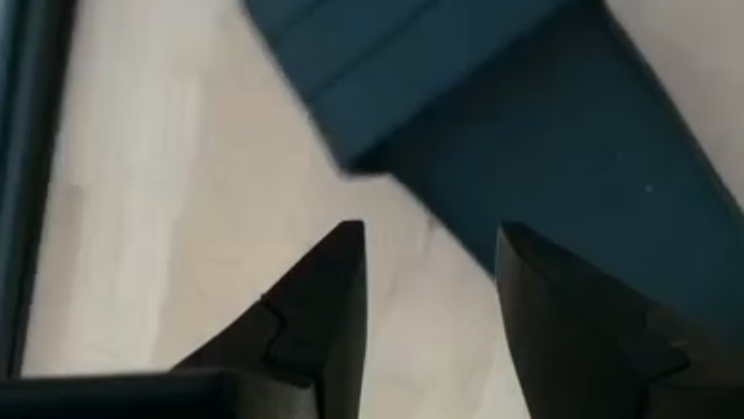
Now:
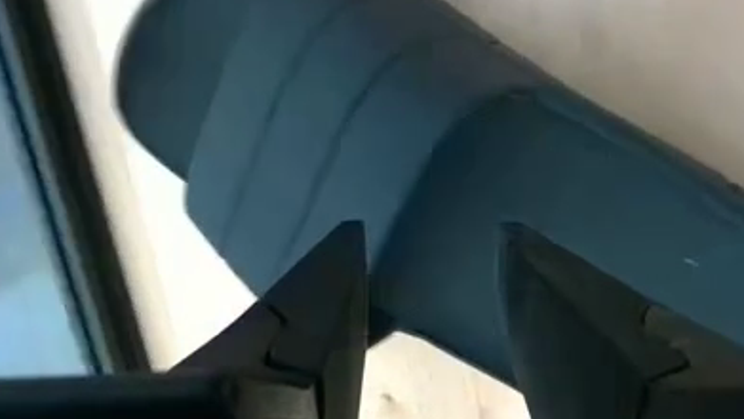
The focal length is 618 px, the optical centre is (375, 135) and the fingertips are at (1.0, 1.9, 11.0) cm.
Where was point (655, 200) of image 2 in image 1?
[644, 133]
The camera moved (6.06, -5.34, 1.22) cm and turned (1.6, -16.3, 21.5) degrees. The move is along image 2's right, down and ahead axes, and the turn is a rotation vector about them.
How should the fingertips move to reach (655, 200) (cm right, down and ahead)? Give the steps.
Match in image 1: (644, 133)
Lens distortion: small
Corrected for the turn = (644, 133) rotated by (-1.6, 16.3, -21.5) degrees = (863, -2)
Disparity in x = 863 - 655 = 208 px
Pixels from centre = 863 - 375 = 488 px
Depth = (focal length × move right - pixels from centre × move ahead) / disparity = (618 × 6.06 - 488 × 1.22) / 208 = (3745.08 - 595.36) / 208 = 3149.72 / 208 = 15.1 cm
Right of the camera = (x - centre x) × depth / focal length = (655 - 375) × 15.1 / 618 = 6.8 cm
Down from the camera = (y - centre y) × depth / focal length = (200 - 135) × 15.1 / 618 = 1.6 cm
From the fingertips = (right, down, depth) - fingertips = (6.8, 1.6, 15.1) - (1.0, 1.9, 11.0) = (5.8, -0.3, 4.1) cm
Is that point where the fingertips would close? no
